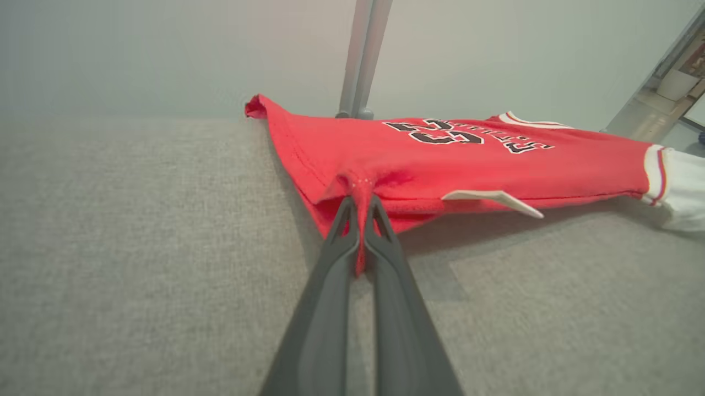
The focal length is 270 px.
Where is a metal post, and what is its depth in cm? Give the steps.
Location: (363, 55)
Edges: (347, 56), (377, 61)
Apparent size = sqrt((377 - 347)**2 + (61 - 56)**2) = 30 px
Actual size ~ 6.5 cm
Distance = focal length * actual size / apparent size = 270 * 6.5 / 30 = 58.5 cm
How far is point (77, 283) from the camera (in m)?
0.109
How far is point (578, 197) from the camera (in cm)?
18.9
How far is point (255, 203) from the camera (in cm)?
16.3
